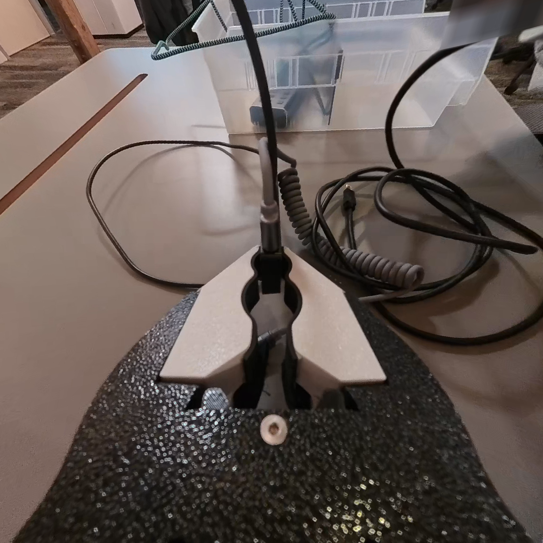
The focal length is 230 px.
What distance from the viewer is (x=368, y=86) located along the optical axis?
25.4 cm

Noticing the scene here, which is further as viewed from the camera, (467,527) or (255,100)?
(255,100)

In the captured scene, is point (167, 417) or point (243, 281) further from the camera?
point (243, 281)

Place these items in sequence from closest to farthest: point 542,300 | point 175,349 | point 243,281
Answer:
point 175,349 → point 243,281 → point 542,300

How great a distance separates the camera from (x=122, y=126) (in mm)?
334

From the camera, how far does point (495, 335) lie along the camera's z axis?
0.15 m

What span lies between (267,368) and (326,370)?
9.4cm

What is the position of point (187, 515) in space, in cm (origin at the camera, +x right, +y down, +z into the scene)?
(-1.4, 4.1, 3.9)

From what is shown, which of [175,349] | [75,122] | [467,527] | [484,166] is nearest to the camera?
[467,527]

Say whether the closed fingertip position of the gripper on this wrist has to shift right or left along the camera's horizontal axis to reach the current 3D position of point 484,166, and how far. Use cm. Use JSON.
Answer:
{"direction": "right", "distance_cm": 22.9}

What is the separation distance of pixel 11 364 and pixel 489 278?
1.171 feet

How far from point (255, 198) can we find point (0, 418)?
248 mm

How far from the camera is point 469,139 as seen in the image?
0.27 meters

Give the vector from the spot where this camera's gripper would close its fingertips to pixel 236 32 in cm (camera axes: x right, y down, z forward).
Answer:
(-3.3, -20.8, 6.1)

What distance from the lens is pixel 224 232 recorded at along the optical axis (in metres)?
0.21

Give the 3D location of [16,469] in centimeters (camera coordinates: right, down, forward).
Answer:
(-14.4, 11.2, 12.9)

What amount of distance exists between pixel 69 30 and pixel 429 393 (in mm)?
3988

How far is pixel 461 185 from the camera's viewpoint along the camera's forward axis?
23.2cm

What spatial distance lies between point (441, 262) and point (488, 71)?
9.760 ft

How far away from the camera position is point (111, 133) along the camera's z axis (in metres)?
0.33

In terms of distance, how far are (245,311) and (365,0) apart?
0.49m

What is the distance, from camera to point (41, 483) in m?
0.12

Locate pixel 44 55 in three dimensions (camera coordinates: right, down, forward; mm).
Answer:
(-2834, -2696, 2848)

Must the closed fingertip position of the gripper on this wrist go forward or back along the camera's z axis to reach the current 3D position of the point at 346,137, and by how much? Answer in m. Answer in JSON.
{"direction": "forward", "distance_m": 0.138}

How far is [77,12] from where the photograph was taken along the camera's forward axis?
2.32 m

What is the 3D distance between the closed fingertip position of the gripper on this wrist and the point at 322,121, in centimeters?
23.1

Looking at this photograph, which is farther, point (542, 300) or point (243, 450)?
point (542, 300)
